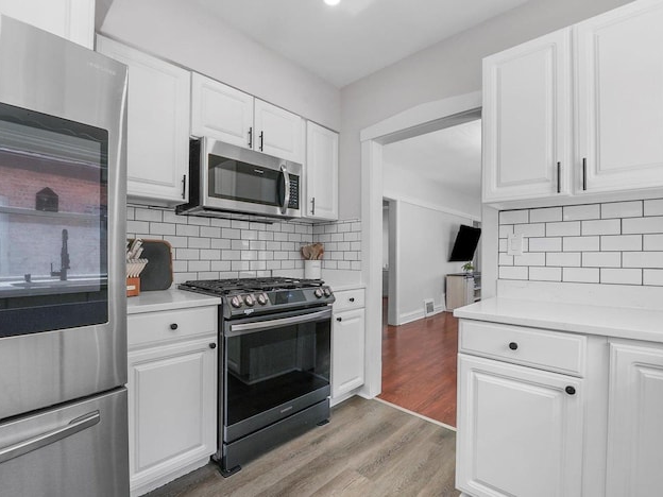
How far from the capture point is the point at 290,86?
2613 mm

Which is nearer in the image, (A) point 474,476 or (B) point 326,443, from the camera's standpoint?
(A) point 474,476

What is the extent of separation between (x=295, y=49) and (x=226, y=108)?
0.72 meters

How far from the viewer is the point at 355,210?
285 centimetres

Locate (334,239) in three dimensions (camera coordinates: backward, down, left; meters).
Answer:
(-3.00, -0.08, -0.02)

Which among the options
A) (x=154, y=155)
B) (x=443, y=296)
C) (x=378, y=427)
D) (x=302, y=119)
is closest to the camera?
(x=154, y=155)

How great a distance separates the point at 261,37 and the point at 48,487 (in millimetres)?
2535

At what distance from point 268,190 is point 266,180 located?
72mm

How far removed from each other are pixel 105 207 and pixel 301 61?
2147mm

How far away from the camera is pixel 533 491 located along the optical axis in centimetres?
135

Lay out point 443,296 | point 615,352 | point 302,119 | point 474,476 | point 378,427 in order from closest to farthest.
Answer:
point 615,352
point 474,476
point 378,427
point 302,119
point 443,296

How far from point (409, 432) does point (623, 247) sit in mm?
1587

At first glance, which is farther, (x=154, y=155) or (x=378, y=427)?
(x=378, y=427)

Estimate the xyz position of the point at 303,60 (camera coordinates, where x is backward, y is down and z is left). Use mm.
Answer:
(-2609, -1425, 213)

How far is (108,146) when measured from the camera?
981 mm

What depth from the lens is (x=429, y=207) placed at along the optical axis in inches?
247

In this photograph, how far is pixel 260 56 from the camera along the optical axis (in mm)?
2429

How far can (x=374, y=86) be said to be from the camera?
2.76 m

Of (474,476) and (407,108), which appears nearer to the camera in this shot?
(474,476)

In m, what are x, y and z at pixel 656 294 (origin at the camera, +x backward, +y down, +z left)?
(-1.56, 0.21, -1.48)

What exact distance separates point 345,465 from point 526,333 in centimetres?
120

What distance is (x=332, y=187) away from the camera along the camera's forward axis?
2910mm

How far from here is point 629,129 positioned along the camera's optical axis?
139 cm
